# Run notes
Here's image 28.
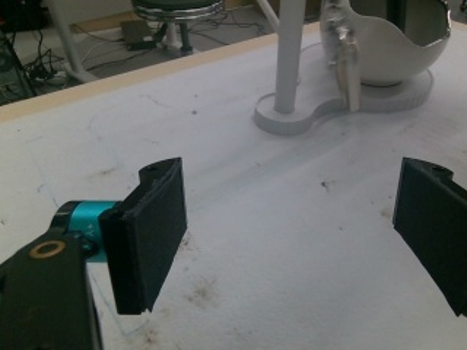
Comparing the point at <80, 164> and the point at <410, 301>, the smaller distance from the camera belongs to the point at <410, 301>.
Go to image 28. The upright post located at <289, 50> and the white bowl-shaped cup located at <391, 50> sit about 103 millimeters from each other.
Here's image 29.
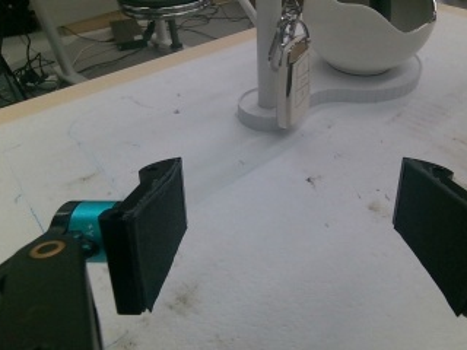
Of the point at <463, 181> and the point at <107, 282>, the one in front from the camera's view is the point at <107, 282>.
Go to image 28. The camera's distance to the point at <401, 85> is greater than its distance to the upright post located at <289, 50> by 78 millimeters.
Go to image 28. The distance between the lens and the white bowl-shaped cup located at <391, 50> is 284 millimeters.
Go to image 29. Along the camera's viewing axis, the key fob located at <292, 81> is 250 millimeters out.
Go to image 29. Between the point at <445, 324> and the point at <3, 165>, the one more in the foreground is the point at <445, 324>.
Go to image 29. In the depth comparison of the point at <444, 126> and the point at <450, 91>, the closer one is the point at <444, 126>.
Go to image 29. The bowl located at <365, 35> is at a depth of 278 millimeters.
